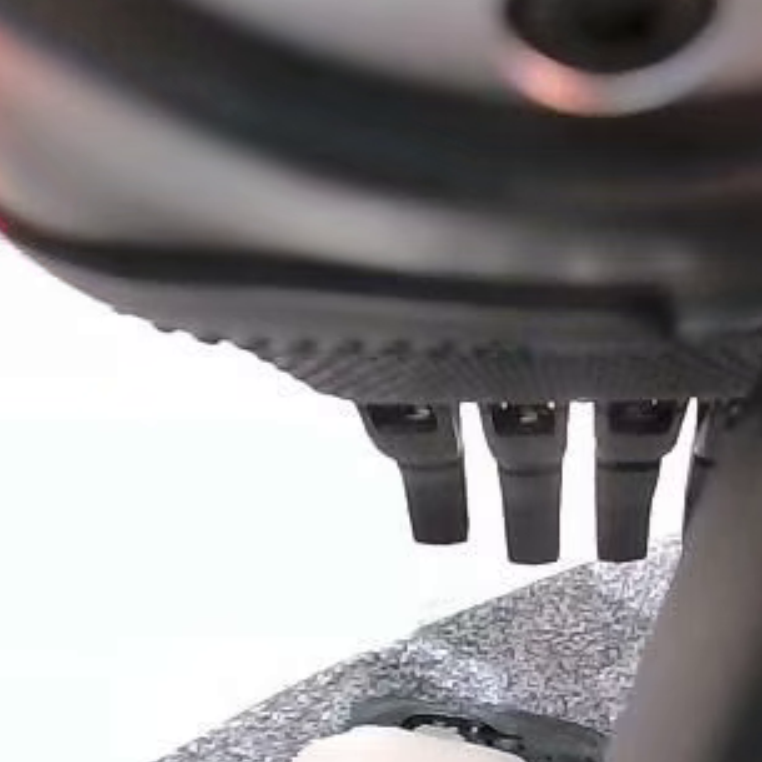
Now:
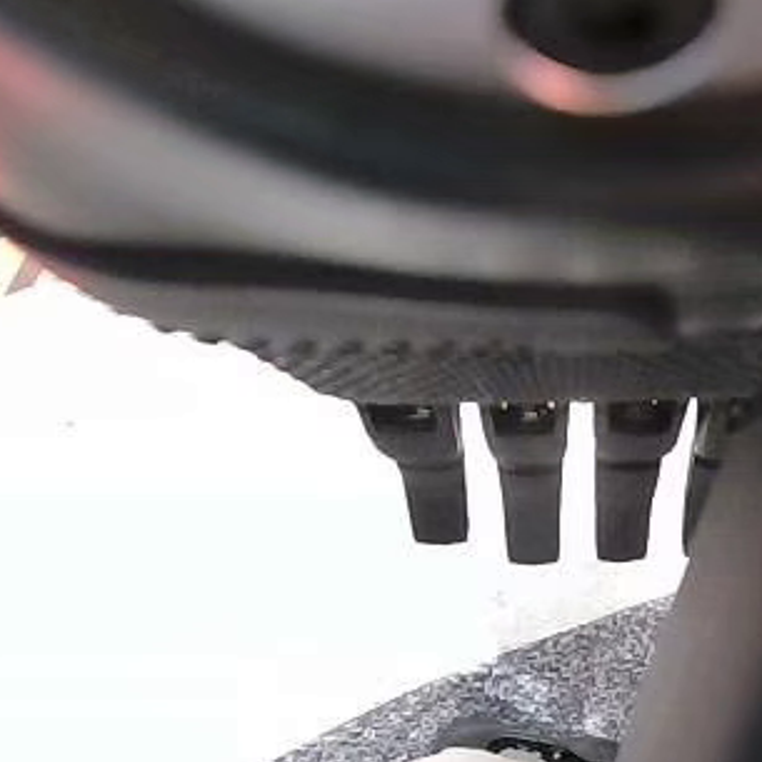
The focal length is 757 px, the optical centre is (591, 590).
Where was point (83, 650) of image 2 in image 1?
out of view
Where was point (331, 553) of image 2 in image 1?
[230, 531]
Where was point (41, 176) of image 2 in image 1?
on the gripper
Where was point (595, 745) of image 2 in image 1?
[515, 718]
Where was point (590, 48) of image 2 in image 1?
on the gripper
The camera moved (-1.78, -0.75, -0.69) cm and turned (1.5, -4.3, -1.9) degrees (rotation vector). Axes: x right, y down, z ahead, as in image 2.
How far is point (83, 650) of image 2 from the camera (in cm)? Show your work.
Match in image 1: out of view, so can't triangulate
Depth by eye ≈ 50.9 cm
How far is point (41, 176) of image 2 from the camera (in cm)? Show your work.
Match in image 1: it moves with the camera, so can't triangulate
Depth by eye ≈ 5.9 cm
